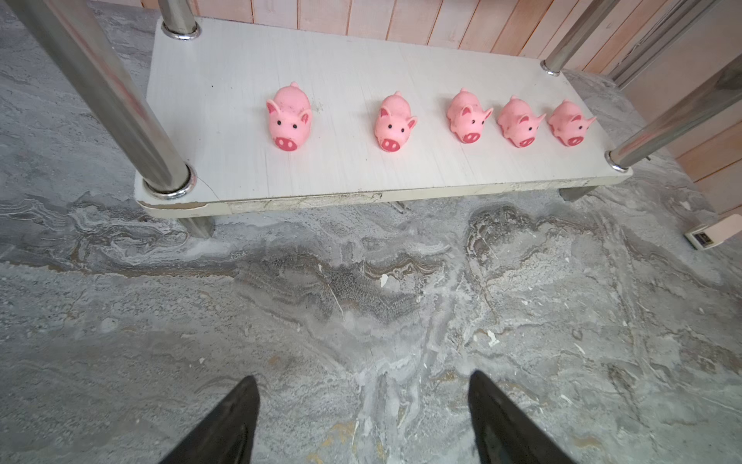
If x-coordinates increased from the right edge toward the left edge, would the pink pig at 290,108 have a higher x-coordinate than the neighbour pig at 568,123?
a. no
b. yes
b. yes
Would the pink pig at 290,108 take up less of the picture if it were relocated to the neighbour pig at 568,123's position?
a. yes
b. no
a. yes
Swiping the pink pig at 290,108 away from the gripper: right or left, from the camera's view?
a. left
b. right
a. left
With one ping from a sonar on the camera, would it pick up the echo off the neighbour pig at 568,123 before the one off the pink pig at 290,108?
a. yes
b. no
b. no
